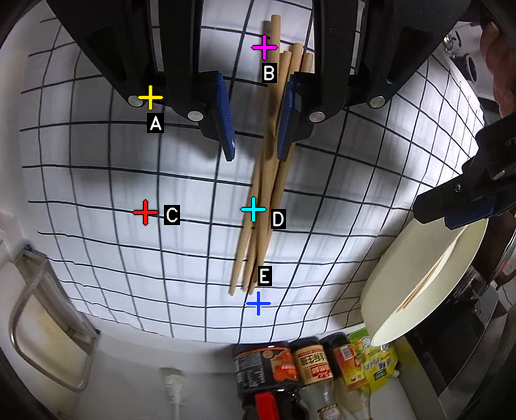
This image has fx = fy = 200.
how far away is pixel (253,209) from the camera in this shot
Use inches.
around 6.5 inches

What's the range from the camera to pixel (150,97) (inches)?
around 2.7 inches

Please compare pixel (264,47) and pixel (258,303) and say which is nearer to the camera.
pixel (264,47)

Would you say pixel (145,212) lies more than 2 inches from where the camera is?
yes

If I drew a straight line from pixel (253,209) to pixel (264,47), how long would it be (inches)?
around 5.1 inches

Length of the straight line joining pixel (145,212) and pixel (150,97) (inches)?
around 4.5 inches

